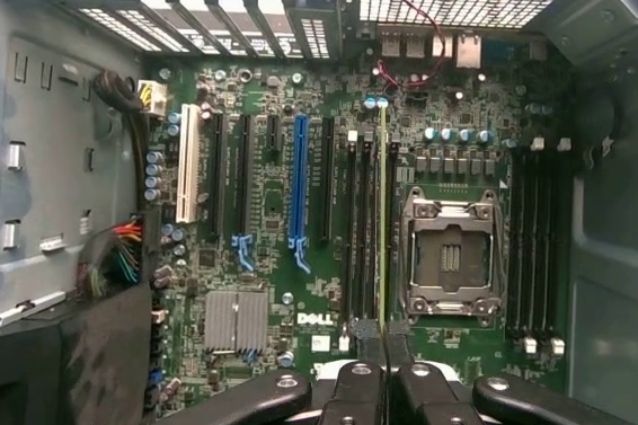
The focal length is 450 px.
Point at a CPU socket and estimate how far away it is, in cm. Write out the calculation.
Position in the image: (452, 273)
Edges: (450, 314), (452, 202)
Apparent size = sqrt((452 - 450)**2 + (314 - 202)**2) = 112 px
Real size ~ 8.3 cm
Distance from the camera = focal length * real size / apparent size = 450 * 8.3 / 112 = 33.3 cm
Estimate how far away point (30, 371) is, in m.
0.208
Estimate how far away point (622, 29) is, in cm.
22.7
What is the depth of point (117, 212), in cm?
31.1
